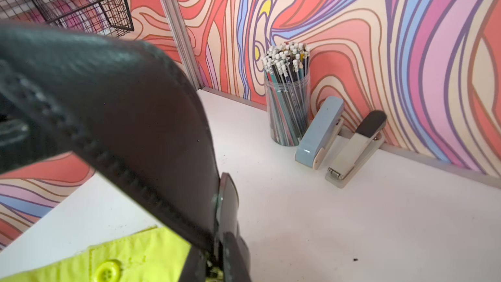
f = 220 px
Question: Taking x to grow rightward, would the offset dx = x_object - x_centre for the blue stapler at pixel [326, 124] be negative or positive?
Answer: Positive

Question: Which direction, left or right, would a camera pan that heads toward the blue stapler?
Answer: Right

